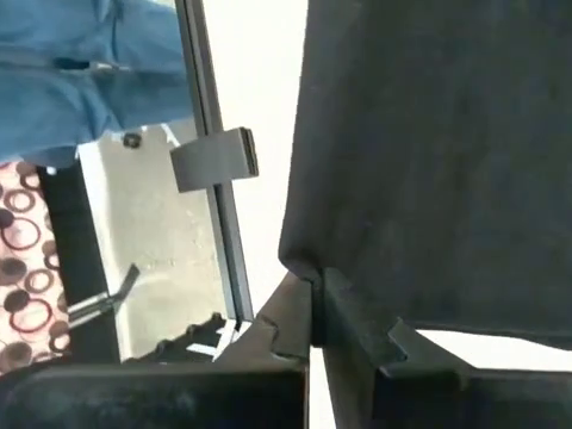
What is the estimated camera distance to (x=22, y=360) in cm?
127.0

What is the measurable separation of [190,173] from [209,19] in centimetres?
7.8

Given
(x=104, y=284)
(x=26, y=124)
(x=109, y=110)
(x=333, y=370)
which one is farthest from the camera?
(x=104, y=284)

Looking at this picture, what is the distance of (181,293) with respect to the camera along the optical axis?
157.4 centimetres

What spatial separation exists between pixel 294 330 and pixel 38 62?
760 millimetres

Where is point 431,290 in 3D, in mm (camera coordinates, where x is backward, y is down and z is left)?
(-146, 29, -55)

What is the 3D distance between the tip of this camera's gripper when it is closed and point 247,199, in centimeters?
9.8

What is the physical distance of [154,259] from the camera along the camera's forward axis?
5.316ft

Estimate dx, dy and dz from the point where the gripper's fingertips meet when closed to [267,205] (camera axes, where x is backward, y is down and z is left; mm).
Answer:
(-84, -24, 18)

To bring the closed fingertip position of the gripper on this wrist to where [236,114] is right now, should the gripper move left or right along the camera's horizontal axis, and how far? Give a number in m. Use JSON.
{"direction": "left", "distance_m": 0.034}

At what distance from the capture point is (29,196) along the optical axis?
1.42m

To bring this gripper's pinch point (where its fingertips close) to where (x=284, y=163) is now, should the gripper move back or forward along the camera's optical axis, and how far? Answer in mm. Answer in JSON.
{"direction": "forward", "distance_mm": 74}

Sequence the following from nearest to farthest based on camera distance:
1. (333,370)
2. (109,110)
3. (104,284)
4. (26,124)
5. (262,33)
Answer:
1. (333,370)
2. (262,33)
3. (26,124)
4. (109,110)
5. (104,284)

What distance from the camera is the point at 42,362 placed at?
1.31m

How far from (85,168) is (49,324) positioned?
2.376 feet

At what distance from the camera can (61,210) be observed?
153.5 cm

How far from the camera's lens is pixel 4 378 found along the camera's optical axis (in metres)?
1.23

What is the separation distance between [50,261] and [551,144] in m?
1.63

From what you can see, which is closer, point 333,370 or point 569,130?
point 333,370

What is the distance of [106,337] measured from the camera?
5.386ft

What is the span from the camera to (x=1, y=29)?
0.56m

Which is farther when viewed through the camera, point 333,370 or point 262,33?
point 262,33

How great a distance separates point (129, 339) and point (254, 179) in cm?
187.4

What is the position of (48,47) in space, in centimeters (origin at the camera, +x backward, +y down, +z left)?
(-62.9, -27.7, 39.4)

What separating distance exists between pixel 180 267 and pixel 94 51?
1004 mm

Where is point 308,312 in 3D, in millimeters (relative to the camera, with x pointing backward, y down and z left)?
(-76, 20, -4)

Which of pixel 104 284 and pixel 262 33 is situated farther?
pixel 104 284
